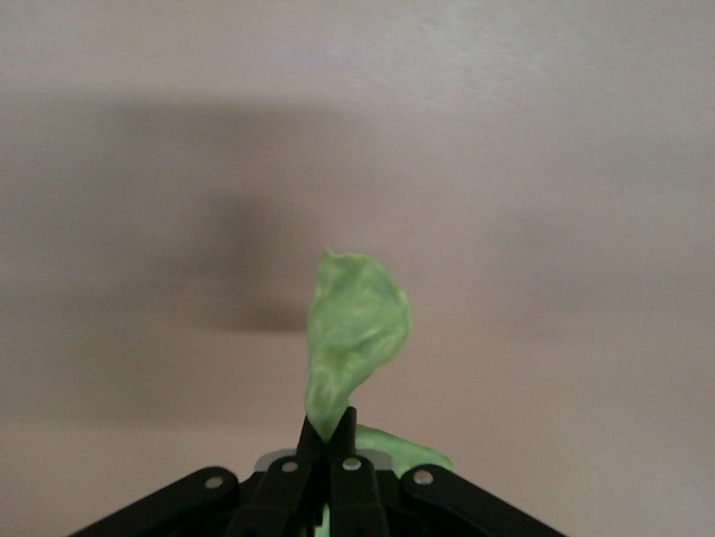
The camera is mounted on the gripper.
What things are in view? A black gripper holding a green, leaf-like item, in front of a plain beige surface with blurry shadows.
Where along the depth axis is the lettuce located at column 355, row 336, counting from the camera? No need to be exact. 14 cm or so.
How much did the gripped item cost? Can't tell from the photo
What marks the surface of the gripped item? Mottled, paler patches
